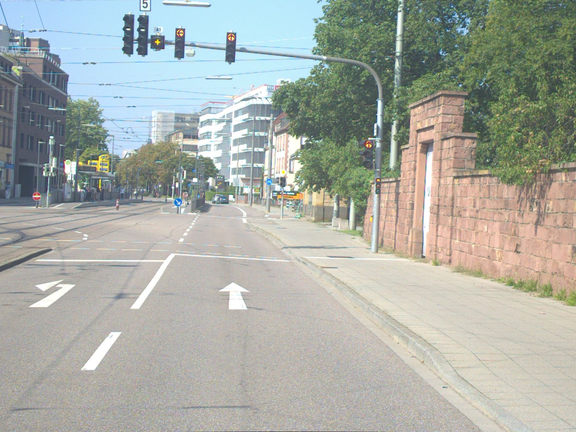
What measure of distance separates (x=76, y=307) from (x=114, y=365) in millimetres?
5573

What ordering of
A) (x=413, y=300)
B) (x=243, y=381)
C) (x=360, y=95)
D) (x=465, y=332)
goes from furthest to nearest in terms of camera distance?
(x=360, y=95) → (x=413, y=300) → (x=465, y=332) → (x=243, y=381)

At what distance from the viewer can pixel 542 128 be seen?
1943 cm

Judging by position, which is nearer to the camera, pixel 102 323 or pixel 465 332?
pixel 465 332

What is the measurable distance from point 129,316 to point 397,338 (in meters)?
3.85

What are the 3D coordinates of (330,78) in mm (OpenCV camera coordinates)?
(1570, -5033, 45379)

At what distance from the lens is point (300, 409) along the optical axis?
29.4 ft

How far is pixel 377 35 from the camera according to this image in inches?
1704

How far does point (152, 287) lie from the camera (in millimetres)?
19877

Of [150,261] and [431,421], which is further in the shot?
[150,261]

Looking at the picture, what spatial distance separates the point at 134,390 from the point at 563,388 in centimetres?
343

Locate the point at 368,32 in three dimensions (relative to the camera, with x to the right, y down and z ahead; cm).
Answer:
(282, -643, 4353)

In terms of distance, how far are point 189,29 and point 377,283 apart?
591 inches

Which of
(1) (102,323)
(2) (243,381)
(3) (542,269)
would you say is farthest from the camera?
(3) (542,269)

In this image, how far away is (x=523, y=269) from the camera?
20.7 m

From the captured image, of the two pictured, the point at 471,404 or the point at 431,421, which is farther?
the point at 471,404

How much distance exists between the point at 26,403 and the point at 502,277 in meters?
14.1

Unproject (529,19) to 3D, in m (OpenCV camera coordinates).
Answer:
(6.63, -5.35, 33.82)

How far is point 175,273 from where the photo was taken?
2331 cm

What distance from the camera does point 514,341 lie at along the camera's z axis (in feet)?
40.8

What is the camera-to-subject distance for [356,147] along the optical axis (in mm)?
58467

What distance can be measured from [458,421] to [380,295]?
949cm

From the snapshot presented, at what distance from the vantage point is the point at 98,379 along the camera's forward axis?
10.2m
